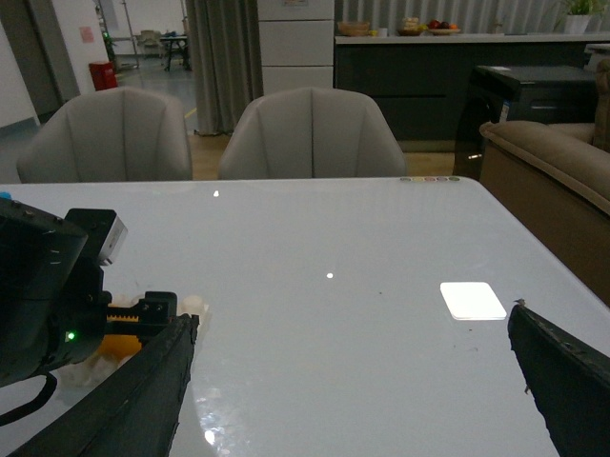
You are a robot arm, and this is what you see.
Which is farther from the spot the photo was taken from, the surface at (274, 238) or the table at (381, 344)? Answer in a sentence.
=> The surface at (274, 238) lies farther out.
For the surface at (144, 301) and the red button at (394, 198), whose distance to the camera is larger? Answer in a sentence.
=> I don't see the red button anywhere in the frame.
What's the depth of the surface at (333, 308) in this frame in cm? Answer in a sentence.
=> That's 50.0 centimetres.
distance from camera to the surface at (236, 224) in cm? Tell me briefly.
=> 71.3 centimetres from the camera.
